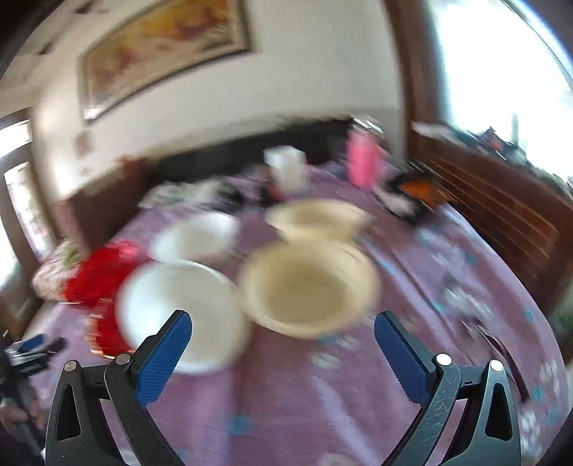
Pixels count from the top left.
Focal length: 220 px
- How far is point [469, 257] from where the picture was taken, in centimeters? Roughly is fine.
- Roughly 26 cm
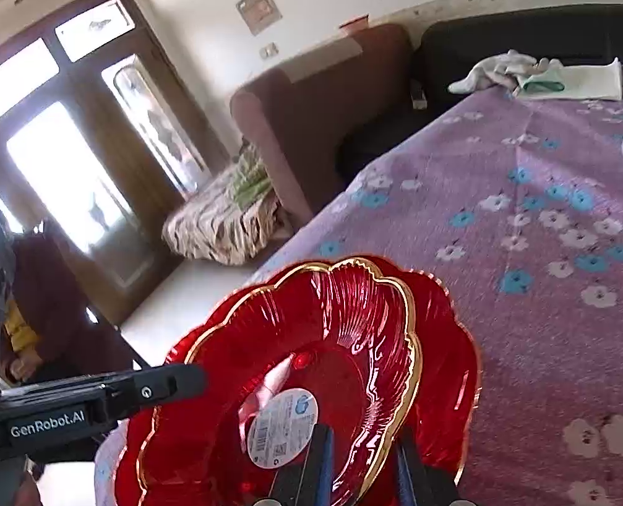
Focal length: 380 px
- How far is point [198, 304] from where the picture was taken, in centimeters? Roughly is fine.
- Roughly 226 cm
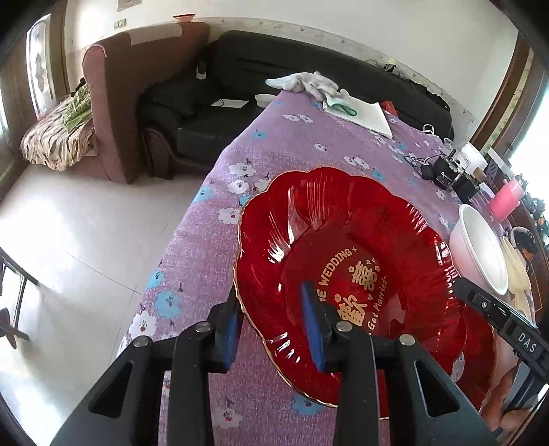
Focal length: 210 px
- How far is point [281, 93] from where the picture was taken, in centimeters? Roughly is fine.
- Roughly 41 cm
